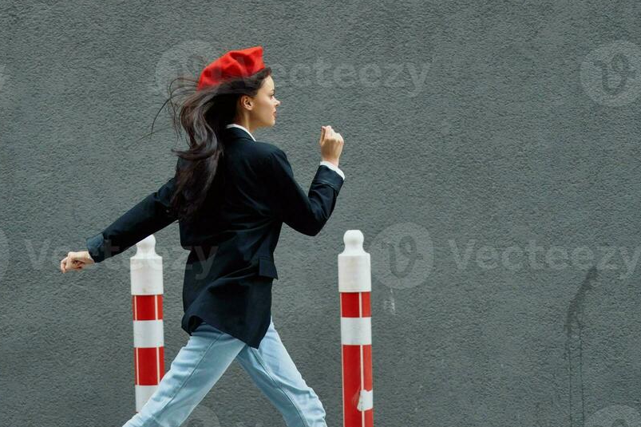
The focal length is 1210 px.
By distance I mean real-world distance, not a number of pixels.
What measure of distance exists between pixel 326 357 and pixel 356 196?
2.69 ft

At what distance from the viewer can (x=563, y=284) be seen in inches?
244

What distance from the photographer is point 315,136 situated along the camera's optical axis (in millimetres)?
6159

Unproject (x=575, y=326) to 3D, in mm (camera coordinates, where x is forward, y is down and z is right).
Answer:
(6201, 573, 1289)

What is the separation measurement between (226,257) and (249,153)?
424mm

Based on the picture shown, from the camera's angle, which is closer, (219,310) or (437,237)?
(219,310)

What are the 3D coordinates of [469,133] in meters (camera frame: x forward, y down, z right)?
(6.19, -0.40, 0.75)

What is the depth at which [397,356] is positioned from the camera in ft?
20.0

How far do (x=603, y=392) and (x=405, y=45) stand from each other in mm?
2024

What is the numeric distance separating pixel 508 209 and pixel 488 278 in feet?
1.18

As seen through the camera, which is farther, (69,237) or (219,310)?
(69,237)

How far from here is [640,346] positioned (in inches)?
245

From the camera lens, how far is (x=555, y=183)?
622cm

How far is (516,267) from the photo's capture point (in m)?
6.18

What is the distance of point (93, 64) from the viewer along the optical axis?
19.7ft

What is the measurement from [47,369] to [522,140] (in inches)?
104

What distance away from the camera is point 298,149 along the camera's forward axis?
615 centimetres

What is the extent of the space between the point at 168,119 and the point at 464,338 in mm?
1856

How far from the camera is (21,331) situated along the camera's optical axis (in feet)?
19.4

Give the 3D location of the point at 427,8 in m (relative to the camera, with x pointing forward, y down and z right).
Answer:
(6.18, -1.03, 0.53)
